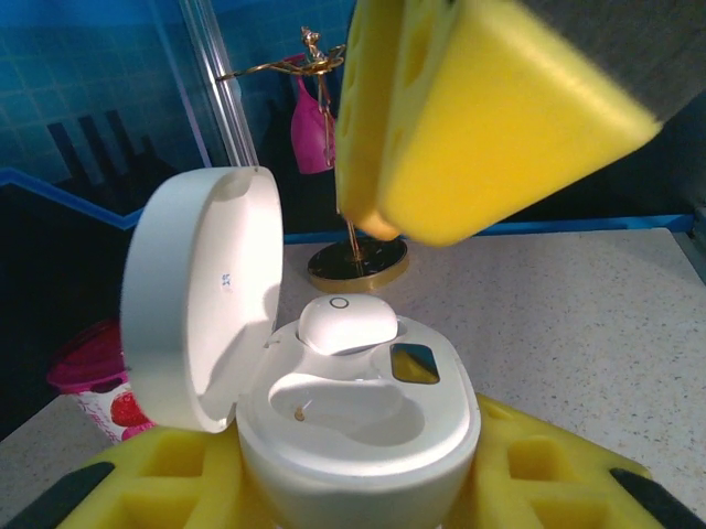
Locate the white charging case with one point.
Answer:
(364, 441)

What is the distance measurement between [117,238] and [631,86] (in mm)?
660

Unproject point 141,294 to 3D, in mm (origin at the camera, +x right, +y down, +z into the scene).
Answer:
(-24, 4, 50)

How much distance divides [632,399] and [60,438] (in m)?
0.55

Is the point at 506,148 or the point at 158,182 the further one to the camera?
the point at 158,182

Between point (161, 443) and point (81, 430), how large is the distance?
48.5 cm

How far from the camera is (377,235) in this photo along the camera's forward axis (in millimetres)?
107

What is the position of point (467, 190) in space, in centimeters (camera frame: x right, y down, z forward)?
(1.8, -1.2, 6.7)

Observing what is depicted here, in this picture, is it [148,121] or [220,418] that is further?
[148,121]

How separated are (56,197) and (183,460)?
582 millimetres

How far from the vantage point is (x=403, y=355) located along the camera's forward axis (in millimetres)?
83

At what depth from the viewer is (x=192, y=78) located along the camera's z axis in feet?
2.40

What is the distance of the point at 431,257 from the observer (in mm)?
648

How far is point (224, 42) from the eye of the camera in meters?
0.74

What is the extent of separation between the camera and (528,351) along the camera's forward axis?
420 mm

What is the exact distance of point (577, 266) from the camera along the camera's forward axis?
1.770ft

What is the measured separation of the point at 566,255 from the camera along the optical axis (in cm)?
56.8

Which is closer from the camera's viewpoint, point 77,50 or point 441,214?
point 441,214
